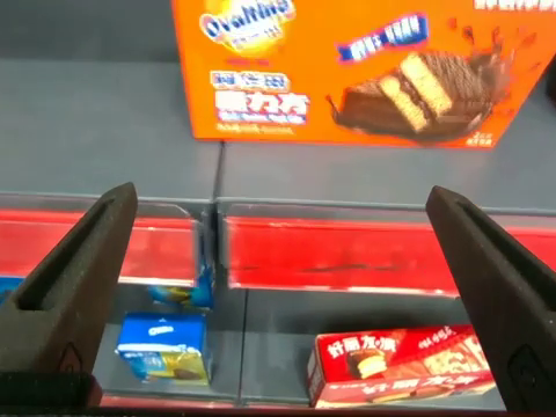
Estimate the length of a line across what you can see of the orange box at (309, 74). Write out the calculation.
True size ≈ 16.7 cm
Endpoints: (184, 74), (540, 74)
Apparent size = 540 - 184 = 356 px
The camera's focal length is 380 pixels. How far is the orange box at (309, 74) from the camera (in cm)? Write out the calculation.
Distance = focal length · true size / apparent size = 380 · 16.7 / 356 = 17.8 cm
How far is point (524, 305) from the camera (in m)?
0.078
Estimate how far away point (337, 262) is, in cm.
19.2
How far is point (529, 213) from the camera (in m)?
0.185
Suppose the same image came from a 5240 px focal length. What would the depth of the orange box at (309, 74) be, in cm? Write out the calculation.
Distance = focal length · true size / apparent size = 5240 · 16.7 / 356 = 245.8 cm
